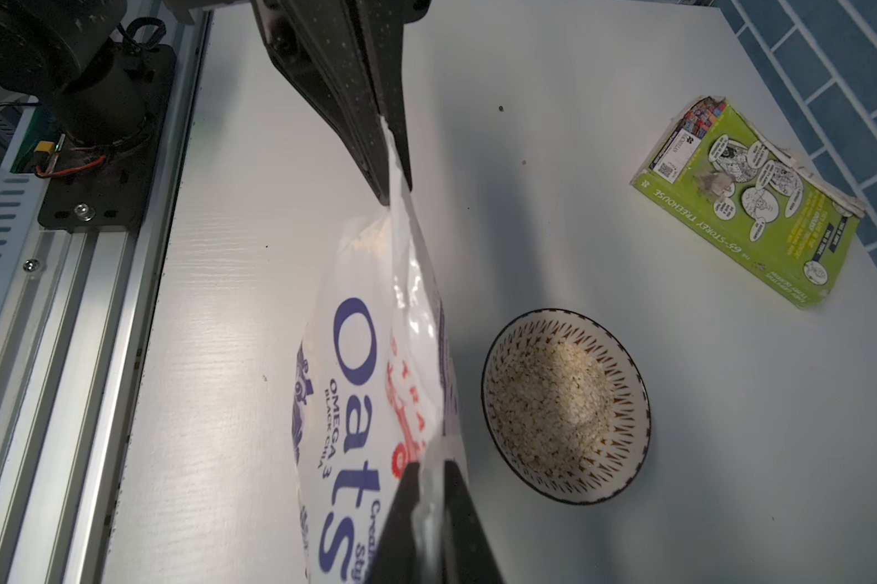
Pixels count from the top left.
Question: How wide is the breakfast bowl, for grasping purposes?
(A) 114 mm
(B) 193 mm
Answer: A

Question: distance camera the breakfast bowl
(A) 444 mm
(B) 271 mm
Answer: B

